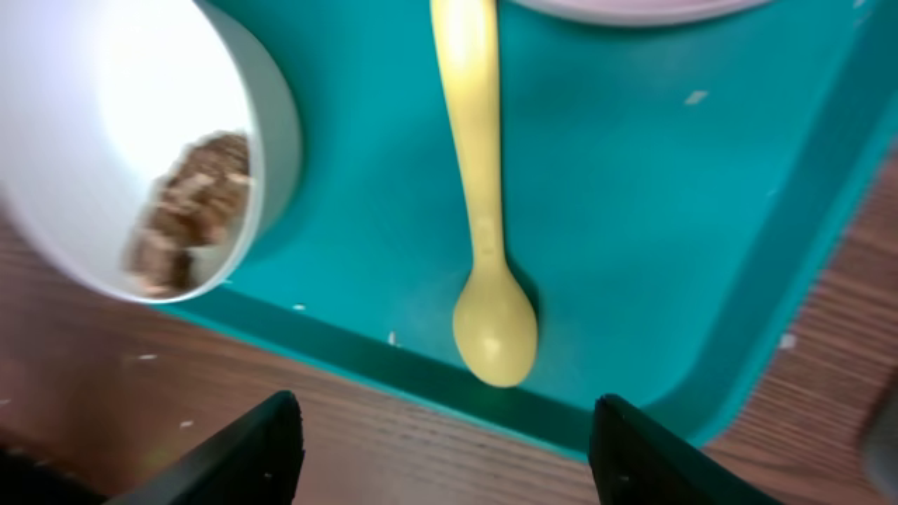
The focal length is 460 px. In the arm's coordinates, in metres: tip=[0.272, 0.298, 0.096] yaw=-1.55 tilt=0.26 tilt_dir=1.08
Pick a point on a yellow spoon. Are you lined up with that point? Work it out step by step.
Yellow spoon: at (494, 321)
Spot straight below the gripper: (497, 274)
Error right in the image ≈ 0.001 m
Error up in the image ≈ -0.019 m
Image right, in the arm's axes = (cos(yaw), sin(yaw)) = (cos(-1.55), sin(-1.55)) = (0.021, -1.000)
Image up, in the arm's axes = (-sin(yaw), cos(yaw)) = (1.000, 0.021)
Move = error right * image right + error up * image up = 0.001 * (0.021, -1.000) + (-0.019) * (1.000, 0.021) = (-0.019, -0.001) m
Goal = tip + move = (0.272, 0.298) + (-0.019, -0.001) = (0.253, 0.297) m
Length of the move = sqrt((-0.019)^2 + (-0.001)^2) = 0.019 m
Lined up (within 0.02 m)? 0.019 < 0.02, so yes
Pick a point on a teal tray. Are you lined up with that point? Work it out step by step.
Teal tray: at (681, 202)
Spot straight below the gripper: (497, 274)
Error right in the image ≈ 0.064 m
Error up in the image ≈ 0.030 m
Image right, in the arm's axes = (cos(yaw), sin(yaw)) = (cos(-1.55), sin(-1.55)) = (0.021, -1.000)
Image up, in the arm's axes = (-sin(yaw), cos(yaw)) = (1.000, 0.021)
Move = error right * image right + error up * image up = 0.064 * (0.021, -1.000) + 0.030 * (1.000, 0.021) = (0.031, -0.063) m
Goal = tip + move = (0.272, 0.298) + (0.031, -0.063) = (0.303, 0.235) m
Length of the move = sqrt(0.031^2 + (-0.063)^2) = 0.070 m
Lined up (within 0.02 m)? 0.070 >= 0.02, so no
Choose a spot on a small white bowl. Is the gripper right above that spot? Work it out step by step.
Small white bowl: at (135, 76)
Spot straight below the gripper: (497, 274)
Error right in the image ≈ -0.147 m
Error up in the image ≈ 0.074 m
Image right, in the arm's axes = (cos(yaw), sin(yaw)) = (cos(-1.55), sin(-1.55)) = (0.021, -1.000)
Image up, in the arm's axes = (-sin(yaw), cos(yaw)) = (1.000, 0.021)
Move = error right * image right + error up * image up = -0.147 * (0.021, -1.000) + 0.074 * (1.000, 0.021) = (0.071, 0.149) m
Goal = tip + move = (0.272, 0.298) + (0.071, 0.149) = (0.343, 0.447) m
Length of the move = sqrt(0.071^2 + 0.149^2) = 0.165 m
Lined up (within 0.02 m)? 0.165 >= 0.02, so no
